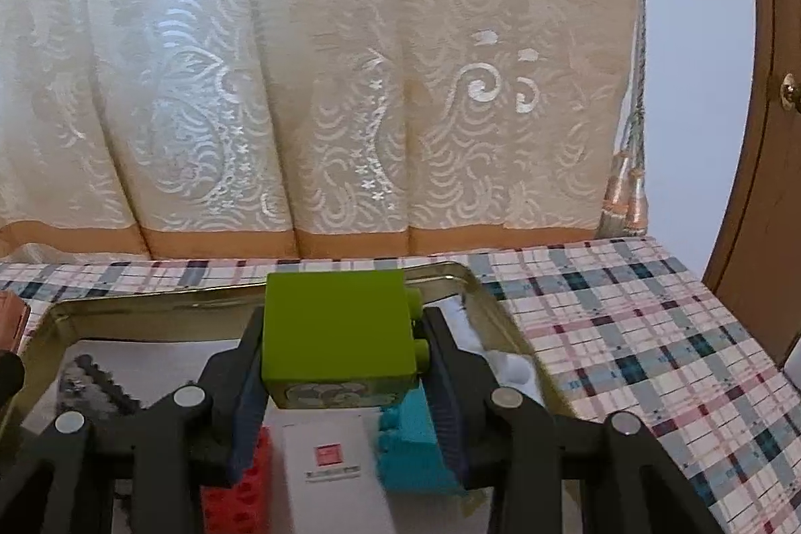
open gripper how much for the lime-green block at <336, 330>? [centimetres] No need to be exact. 4
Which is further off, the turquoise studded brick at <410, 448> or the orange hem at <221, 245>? orange hem
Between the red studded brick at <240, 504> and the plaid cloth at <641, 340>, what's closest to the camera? red studded brick
